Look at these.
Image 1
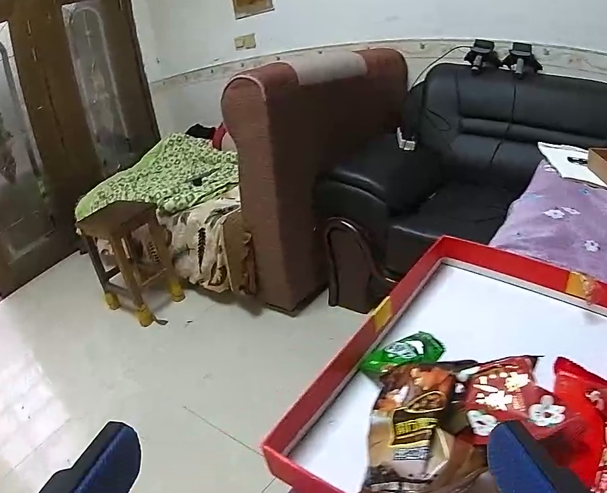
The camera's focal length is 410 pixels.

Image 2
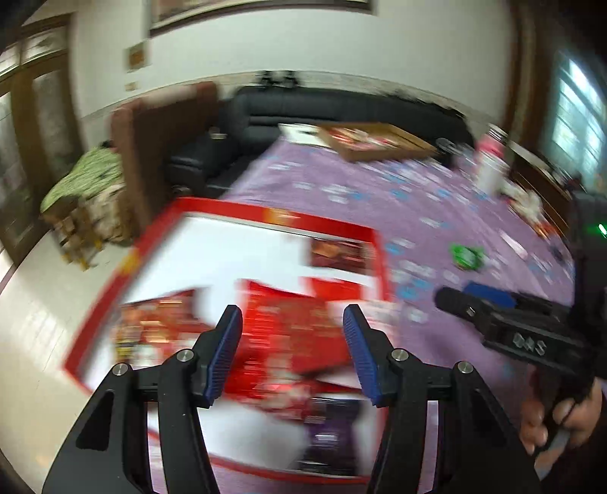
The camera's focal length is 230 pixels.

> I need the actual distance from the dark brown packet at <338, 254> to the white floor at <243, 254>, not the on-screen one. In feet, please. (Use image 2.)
The distance from the dark brown packet at <338, 254> to the white floor at <243, 254> is 0.3 ft.
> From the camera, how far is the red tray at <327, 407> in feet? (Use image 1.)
The red tray at <327, 407> is at a depth of 0.8 ft.
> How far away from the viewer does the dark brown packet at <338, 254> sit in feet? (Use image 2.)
From the lens, the dark brown packet at <338, 254> is about 0.8 ft away.
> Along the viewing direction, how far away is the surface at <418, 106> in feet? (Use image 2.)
In camera coordinates, the surface at <418, 106> has a depth of 4.0 ft.
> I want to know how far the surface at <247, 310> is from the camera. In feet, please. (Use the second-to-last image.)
Relative to the camera, the surface at <247, 310> sits at a depth of 5.7 ft.
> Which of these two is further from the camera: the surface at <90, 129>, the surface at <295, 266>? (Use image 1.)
Between the surface at <90, 129> and the surface at <295, 266>, the object deeper in the scene is the surface at <90, 129>.
